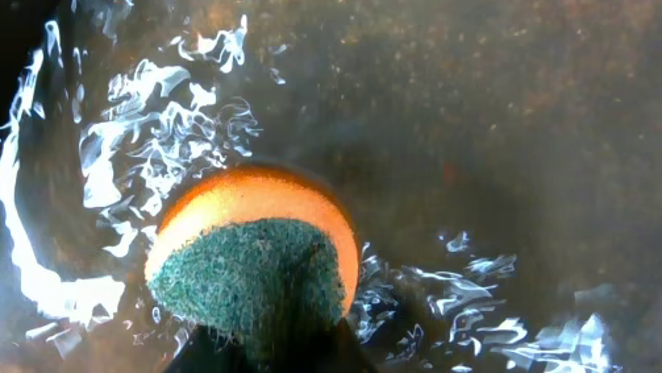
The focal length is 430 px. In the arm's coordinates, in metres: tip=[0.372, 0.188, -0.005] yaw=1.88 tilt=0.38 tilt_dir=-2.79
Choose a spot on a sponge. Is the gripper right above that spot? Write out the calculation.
Sponge: pixel (248, 261)
Spot straight below the gripper: (270, 283)
Offset right in the picture: about -0.005 m
Offset up in the picture: about 0.011 m
Picture right, in the arm's axes = (cos(yaw), sin(yaw)) = (cos(1.88), sin(1.88)) = (-0.304, 0.953)
Picture up, in the arm's axes = (-sin(yaw), cos(yaw)) = (-0.953, -0.304)
Move = offset right * picture right + offset up * picture up = -0.005 * (-0.304, 0.953) + 0.011 * (-0.953, -0.304) = (-0.009, -0.008) m
New position = tip + move = (0.372, 0.188) + (-0.009, -0.008) = (0.363, 0.180) m
Distance to move = sqrt((-0.009)^2 + (-0.008)^2) = 0.012 m
Lined up (within 0.02 m)? 0.012 < 0.02, so yes
